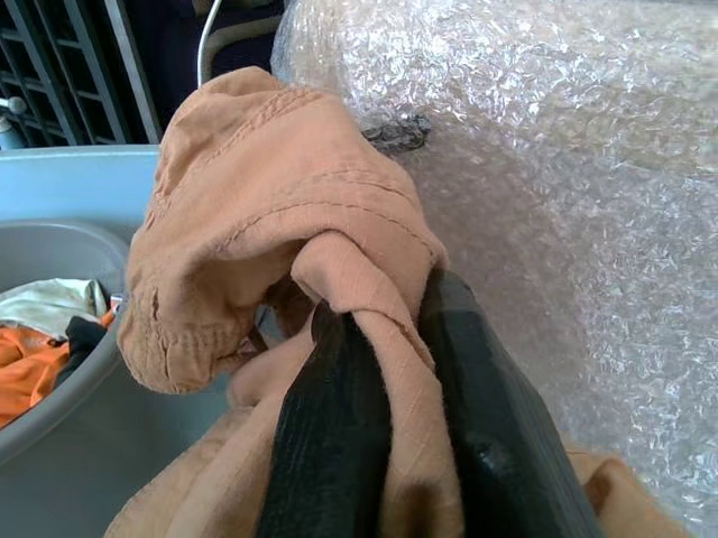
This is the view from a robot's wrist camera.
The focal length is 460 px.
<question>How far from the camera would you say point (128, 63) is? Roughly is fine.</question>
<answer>47 inches</answer>
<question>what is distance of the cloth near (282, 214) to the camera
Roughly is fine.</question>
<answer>3 inches</answer>
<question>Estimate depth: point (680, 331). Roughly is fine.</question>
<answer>7 inches</answer>
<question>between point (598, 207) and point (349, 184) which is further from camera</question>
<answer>point (598, 207)</answer>
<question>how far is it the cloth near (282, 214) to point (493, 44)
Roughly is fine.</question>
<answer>6 inches</answer>
